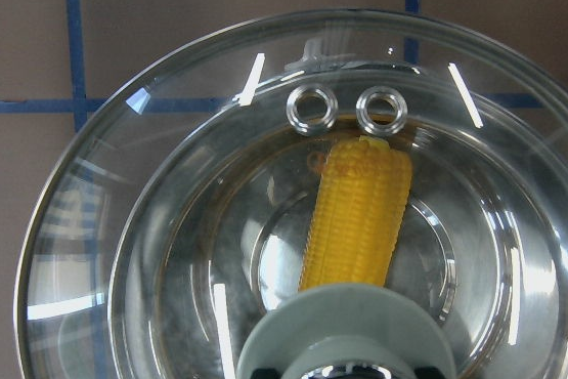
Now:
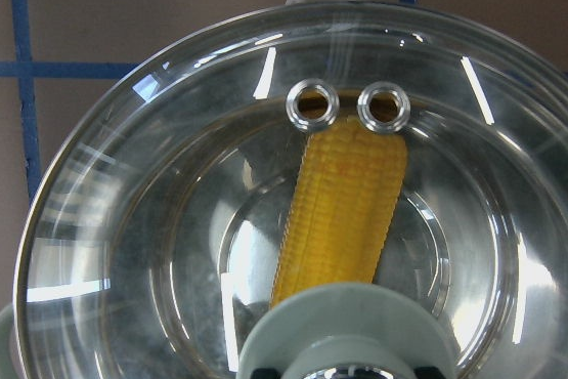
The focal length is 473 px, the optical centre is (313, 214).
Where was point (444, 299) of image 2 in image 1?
[452, 301]
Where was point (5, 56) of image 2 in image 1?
[63, 95]
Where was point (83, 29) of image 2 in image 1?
[130, 69]
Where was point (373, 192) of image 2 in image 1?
[382, 200]
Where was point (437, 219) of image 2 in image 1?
[442, 225]
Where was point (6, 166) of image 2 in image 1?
hidden
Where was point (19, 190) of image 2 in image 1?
hidden
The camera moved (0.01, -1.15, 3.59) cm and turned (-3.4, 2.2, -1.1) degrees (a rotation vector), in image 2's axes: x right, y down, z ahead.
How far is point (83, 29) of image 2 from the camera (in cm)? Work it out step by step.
Match in image 1: (130, 69)
Lens distortion: small
With the camera's turn undone = (130, 69) rotated by (3.4, -2.2, 1.1) degrees = (108, 31)
Parallax in x = 108 - 83 = 25 px
Pixels from centre = 108 - 313 = -205 px
Depth = (focal length * move right - pixels from centre * move ahead) / parallax = (473 * 0.01 - (-205) * 3.59) / 25 = (4.73 - (-735.95)) / 25 = 740.68 / 25 = 29.6 cm
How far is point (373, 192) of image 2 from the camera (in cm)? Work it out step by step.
Match in image 1: (382, 200)
Lens distortion: small
With the camera's turn undone = (382, 200) rotated by (3.4, -2.2, 1.1) degrees = (364, 173)
Parallax in y = 173 - 192 = -19 px
Pixels from centre = 173 - 214 = -41 px
Depth = (focal length * move down - pixels from centre * move ahead) / parallax = (473 * (-1.15) - (-41) * 3.59) / (-19) = (-543.95 - (-147.19)) / (-19) = -396.76 / (-19) = 20.9 cm
